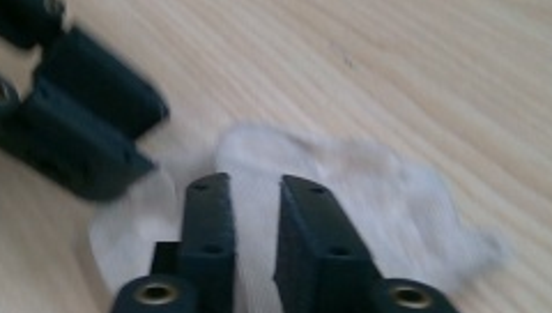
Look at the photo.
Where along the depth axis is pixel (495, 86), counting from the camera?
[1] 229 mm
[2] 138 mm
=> [1]
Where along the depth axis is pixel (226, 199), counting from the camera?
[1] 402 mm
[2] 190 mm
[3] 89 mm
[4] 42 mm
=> [3]
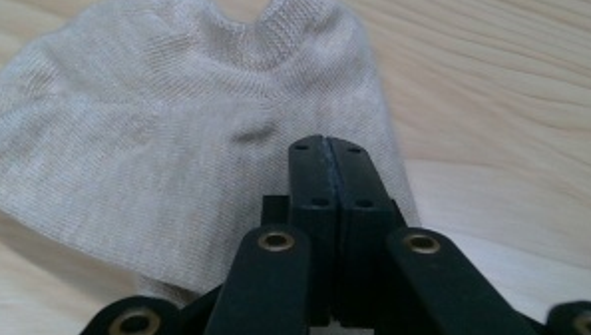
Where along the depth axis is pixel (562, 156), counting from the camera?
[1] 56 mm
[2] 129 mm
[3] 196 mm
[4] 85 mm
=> [2]
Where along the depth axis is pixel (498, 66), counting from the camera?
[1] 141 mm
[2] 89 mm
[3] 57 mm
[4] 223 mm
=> [1]
